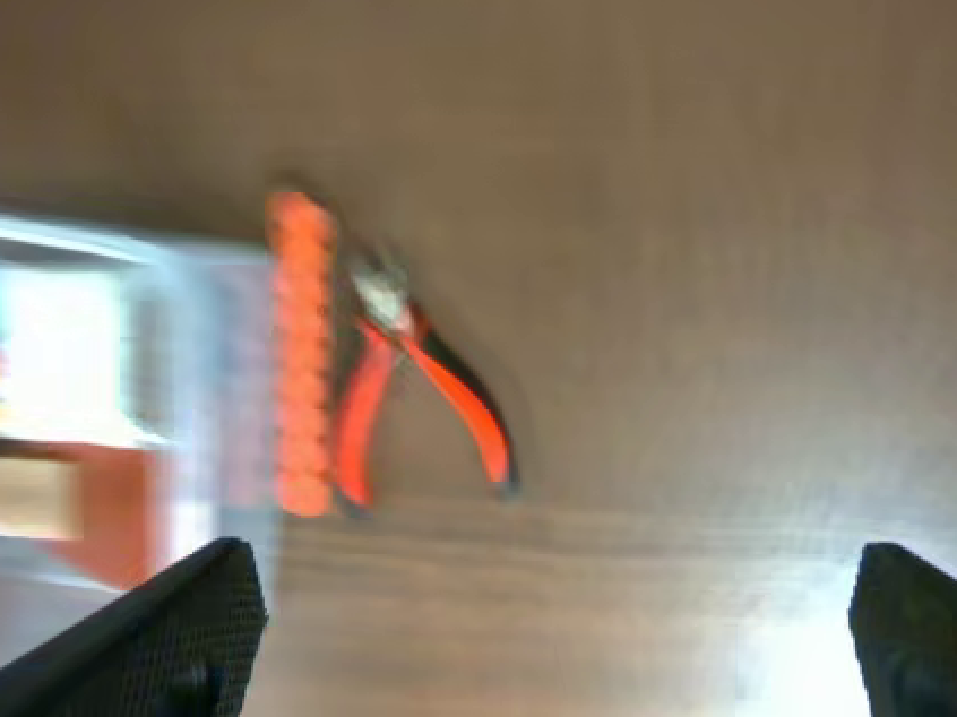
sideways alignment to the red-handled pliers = left by 2.4 in
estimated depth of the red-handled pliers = 11.5 in
